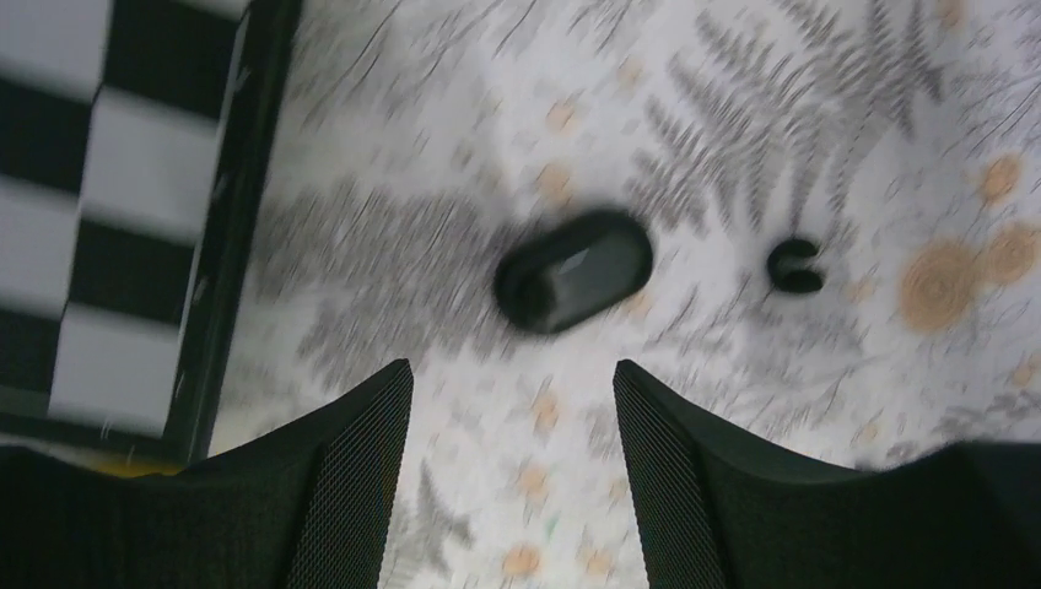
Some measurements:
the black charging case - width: 0.03 metres
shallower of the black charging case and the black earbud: the black charging case
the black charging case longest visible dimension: 0.06 metres
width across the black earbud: 0.02 metres
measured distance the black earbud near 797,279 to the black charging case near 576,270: 0.11 metres
